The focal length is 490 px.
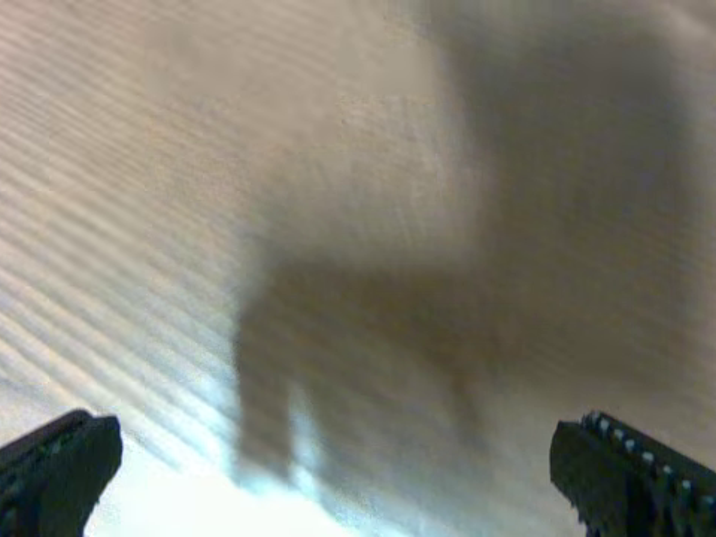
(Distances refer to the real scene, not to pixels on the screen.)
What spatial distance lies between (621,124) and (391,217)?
0.237 ft

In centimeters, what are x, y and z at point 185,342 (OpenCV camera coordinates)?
(-5.3, 2.3, 14.7)

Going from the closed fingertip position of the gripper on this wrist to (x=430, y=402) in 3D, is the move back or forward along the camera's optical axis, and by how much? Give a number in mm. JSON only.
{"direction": "forward", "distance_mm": 45}

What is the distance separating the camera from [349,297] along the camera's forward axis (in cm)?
14.5

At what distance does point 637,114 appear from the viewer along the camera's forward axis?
14.4cm

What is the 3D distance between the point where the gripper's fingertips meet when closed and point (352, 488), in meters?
0.054

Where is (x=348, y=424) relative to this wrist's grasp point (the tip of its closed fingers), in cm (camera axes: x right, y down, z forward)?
(0.2, 1.2, 4.6)

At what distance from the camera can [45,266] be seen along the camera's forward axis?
0.153 m

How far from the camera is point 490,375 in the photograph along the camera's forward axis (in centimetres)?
14.0

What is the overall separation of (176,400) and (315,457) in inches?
1.80

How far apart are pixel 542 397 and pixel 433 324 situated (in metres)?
0.036

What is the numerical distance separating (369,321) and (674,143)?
102 mm

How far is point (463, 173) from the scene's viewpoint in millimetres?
146

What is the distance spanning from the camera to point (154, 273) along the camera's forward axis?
150 mm

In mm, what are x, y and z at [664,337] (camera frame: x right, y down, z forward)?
(85, 19, 137)

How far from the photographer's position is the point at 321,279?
0.479 feet

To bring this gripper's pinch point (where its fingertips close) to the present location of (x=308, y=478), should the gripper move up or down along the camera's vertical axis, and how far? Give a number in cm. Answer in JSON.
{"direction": "down", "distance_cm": 2.7}

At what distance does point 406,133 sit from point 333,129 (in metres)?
0.023

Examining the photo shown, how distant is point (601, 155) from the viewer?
0.144 metres

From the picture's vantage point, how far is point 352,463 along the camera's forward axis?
0.460 ft

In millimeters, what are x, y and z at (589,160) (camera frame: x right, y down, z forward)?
(68, -32, 144)

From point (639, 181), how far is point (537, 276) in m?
0.040
